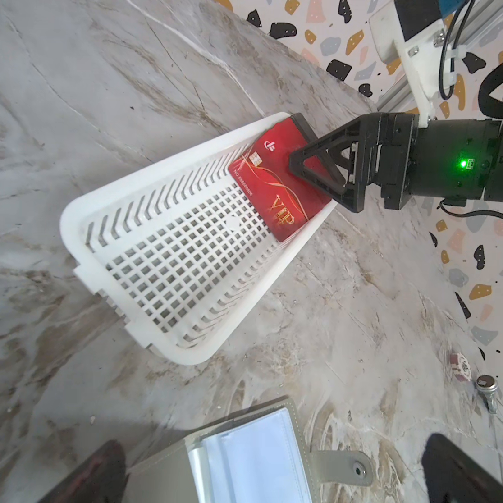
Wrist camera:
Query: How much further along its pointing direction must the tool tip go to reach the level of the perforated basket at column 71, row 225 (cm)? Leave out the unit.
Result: 8.4
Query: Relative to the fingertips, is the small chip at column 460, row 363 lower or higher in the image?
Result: higher
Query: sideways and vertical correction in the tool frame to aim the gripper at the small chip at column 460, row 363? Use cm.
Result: right: 26.9 and down: 20.9
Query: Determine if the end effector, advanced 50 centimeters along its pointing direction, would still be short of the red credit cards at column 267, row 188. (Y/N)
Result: N
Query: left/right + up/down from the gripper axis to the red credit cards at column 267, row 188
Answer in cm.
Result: left: 0.7 and up: 3.2
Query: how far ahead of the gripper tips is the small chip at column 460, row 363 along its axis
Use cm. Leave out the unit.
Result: 27.8
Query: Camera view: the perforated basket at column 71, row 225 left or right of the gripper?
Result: left
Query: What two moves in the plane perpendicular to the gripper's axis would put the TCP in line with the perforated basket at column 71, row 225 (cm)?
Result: left: 10.0 and up: 4.4
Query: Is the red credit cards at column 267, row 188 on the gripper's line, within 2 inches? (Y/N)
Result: Y
